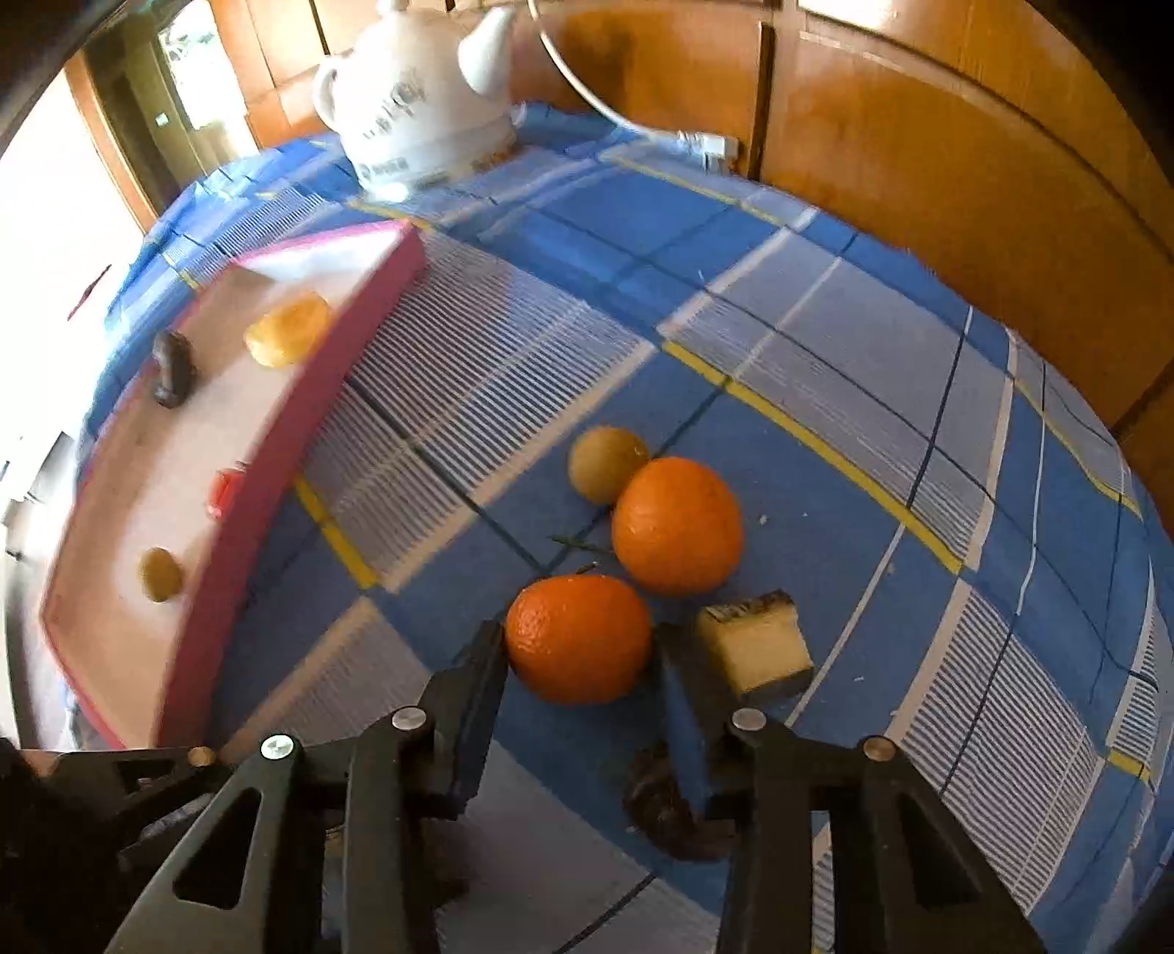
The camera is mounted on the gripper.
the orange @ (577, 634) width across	3.5 centimetres
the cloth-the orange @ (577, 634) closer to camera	the orange
